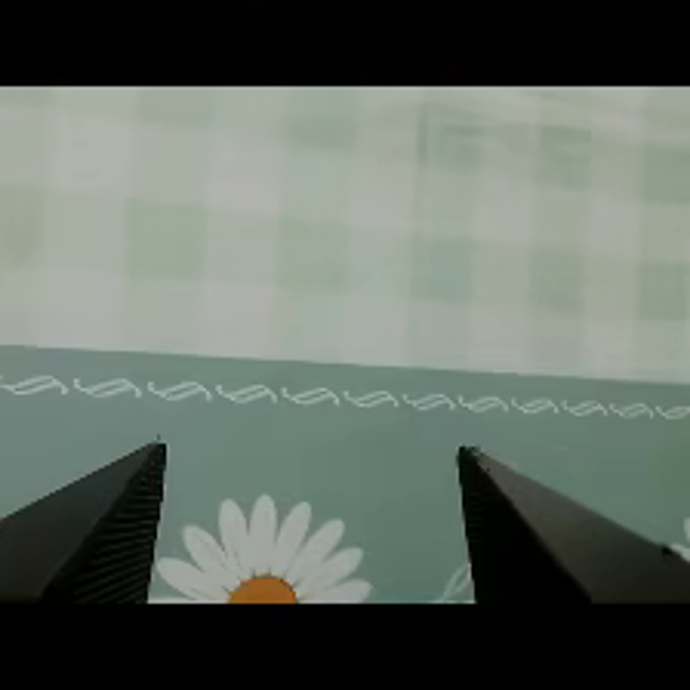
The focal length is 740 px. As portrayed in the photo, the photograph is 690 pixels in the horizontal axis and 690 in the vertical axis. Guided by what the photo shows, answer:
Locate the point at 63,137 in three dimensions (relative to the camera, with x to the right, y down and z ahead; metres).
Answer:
(-0.125, -0.106, 0.358)

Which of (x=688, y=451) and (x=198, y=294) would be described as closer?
(x=198, y=294)

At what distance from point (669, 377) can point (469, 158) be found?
19.1 cm

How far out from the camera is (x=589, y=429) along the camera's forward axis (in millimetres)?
447

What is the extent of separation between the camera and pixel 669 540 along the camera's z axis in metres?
0.463

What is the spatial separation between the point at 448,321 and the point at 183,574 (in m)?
0.197

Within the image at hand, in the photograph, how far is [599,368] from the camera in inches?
17.77

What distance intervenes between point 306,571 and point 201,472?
2.99 inches

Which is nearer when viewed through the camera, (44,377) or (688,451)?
(44,377)

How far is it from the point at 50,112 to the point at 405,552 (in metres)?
0.289

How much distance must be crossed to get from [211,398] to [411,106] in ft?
0.647

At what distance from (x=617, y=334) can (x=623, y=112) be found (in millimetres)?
138

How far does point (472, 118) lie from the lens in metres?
0.426

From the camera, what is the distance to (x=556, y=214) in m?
0.443

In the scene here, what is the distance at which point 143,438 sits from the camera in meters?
0.363

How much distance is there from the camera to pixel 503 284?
431 mm

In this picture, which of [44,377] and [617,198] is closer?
[44,377]

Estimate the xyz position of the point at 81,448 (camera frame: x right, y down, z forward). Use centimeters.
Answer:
(-11.5, 4.4, 35.3)

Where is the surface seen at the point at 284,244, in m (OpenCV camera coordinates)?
(-0.019, -0.059, 0.390)

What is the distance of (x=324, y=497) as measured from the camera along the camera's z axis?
39.1 centimetres

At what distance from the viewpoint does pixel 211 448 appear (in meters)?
0.373
